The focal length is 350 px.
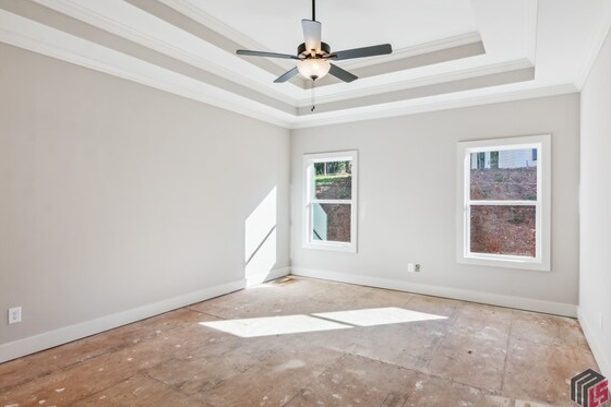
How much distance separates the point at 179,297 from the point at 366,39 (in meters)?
3.61

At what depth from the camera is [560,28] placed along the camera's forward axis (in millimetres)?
2684

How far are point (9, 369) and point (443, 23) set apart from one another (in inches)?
185

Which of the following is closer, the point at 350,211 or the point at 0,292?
the point at 0,292

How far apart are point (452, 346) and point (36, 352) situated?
11.8 ft

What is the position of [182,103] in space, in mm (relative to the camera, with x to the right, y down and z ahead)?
(-1469, -1204, 4254)

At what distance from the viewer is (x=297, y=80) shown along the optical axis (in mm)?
4690

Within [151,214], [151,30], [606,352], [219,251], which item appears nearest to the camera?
[606,352]

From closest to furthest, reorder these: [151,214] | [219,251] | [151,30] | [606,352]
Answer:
[606,352], [151,30], [151,214], [219,251]

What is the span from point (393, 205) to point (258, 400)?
3.40 meters

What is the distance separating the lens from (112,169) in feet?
11.8

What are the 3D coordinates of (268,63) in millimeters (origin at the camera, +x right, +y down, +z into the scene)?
(-429, -1649, 4171)

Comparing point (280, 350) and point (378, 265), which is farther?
point (378, 265)

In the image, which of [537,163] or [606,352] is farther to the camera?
[537,163]

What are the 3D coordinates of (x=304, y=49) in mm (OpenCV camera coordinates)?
(-3, -1206, 2766)

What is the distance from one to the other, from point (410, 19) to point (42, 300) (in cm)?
414

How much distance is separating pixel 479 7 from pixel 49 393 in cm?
411

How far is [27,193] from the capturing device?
298cm

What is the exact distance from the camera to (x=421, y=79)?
432 cm

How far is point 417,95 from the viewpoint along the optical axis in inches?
175

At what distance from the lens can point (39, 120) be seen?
304 centimetres

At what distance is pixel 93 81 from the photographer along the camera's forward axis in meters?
3.40

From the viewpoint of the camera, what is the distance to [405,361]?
9.37 feet
